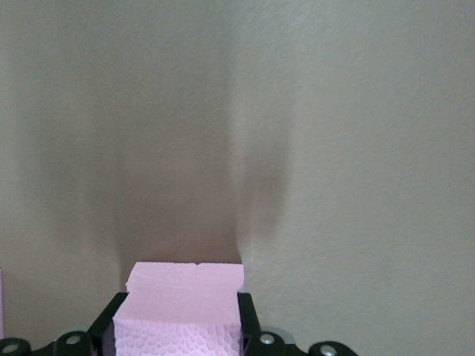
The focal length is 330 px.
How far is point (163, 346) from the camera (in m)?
0.13
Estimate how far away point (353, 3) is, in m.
0.16
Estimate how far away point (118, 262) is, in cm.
18.8
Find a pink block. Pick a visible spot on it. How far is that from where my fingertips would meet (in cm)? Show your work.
Where the fingertips would meet: at (181, 322), depth ≈ 16.4 cm
Pink block: at (183, 330), depth ≈ 12.8 cm
Forward = object depth − fingertip depth = 12.8 − 16.4 = -3.6 cm
Right of the fingertips ≈ 0.3 cm
Down from the fingertips ≈ -1.0 cm
Distance = √(forward² + right² + down²) = √((-3.6)² + 0.3² + (-1.0)²) = 3.7 cm
